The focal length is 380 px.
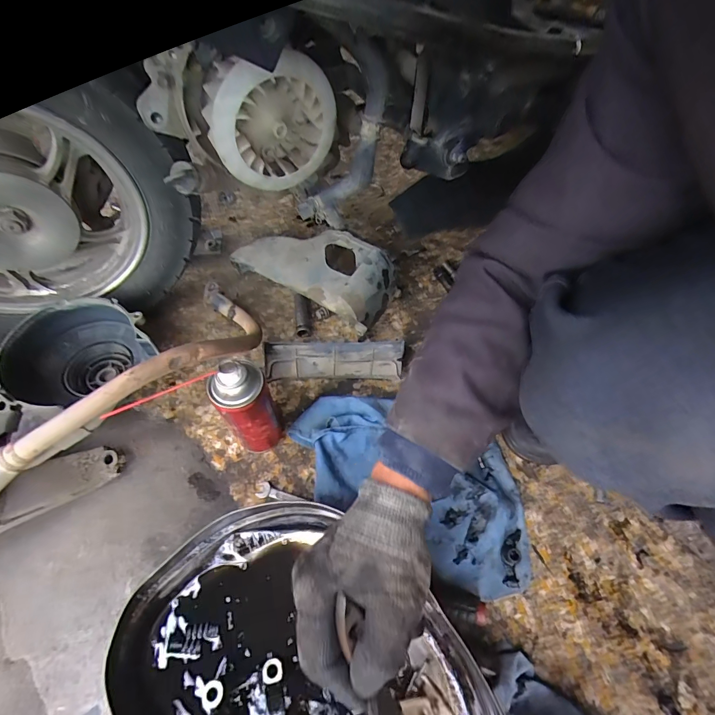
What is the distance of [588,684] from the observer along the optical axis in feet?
1.28

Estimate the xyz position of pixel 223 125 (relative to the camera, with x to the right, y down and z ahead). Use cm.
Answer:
(-12.2, -21.2, 34.9)

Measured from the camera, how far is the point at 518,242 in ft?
0.87

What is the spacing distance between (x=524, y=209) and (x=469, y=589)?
15.45 inches

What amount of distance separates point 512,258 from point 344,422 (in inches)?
12.44

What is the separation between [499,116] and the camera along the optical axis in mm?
482

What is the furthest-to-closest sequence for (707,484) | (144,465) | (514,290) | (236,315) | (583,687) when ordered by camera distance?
(236,315) > (144,465) > (583,687) > (514,290) > (707,484)

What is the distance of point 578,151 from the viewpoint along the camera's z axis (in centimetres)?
22.1

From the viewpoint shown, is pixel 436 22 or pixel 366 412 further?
pixel 366 412

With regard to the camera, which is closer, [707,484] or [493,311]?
[707,484]

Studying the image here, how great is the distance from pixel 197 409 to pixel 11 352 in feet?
0.78

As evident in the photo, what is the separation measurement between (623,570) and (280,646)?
396 mm

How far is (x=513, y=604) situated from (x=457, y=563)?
0.239 ft

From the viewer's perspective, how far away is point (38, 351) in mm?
518

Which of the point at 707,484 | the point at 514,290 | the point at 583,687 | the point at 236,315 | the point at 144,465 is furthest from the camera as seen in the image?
the point at 236,315

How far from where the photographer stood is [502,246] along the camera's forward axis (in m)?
0.28

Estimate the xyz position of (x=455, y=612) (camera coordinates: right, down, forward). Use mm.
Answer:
(102, 265, 398)

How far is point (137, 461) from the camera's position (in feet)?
1.65

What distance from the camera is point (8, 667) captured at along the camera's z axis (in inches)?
15.83

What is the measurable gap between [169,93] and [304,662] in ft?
1.54

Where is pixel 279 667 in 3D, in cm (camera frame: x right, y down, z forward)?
(-7.2, 28.6, 35.3)

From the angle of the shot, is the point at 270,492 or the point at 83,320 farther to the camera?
the point at 83,320

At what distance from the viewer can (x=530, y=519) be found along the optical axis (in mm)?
474
